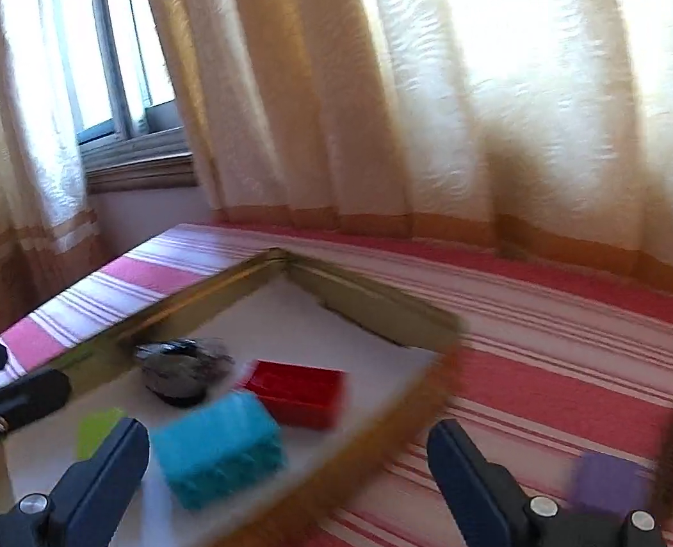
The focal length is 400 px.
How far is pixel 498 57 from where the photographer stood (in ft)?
1.07

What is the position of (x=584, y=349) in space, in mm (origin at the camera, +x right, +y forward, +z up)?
(201, 265, -54)

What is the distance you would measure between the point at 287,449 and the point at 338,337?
4.25 inches

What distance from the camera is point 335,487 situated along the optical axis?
16.2cm

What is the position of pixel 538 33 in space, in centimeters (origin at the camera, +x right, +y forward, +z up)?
(18.9, 27.5, 22.1)

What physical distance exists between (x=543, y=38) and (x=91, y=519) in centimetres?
42.0

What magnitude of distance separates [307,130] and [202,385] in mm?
315

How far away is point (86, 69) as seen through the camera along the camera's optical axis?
798 millimetres

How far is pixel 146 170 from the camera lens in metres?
0.69

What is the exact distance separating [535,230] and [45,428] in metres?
0.48

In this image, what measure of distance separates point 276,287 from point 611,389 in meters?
0.29

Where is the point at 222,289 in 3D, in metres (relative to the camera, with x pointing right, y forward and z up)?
(-0.096, 0.322, -0.013)

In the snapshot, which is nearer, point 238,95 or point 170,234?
point 238,95

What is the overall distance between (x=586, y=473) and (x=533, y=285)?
22.4 centimetres

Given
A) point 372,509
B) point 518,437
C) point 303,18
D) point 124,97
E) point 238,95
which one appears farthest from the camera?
point 124,97

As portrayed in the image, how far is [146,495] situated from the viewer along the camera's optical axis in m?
0.18

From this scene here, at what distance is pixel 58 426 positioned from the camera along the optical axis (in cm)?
22.0

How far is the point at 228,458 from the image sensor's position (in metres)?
0.17

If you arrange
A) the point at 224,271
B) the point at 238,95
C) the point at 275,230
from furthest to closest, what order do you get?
the point at 275,230 → the point at 238,95 → the point at 224,271

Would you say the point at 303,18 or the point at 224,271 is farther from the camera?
the point at 303,18

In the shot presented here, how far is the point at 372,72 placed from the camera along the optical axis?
14.15 inches

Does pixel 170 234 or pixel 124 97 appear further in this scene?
pixel 124 97

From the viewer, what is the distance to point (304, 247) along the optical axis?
1.540 feet
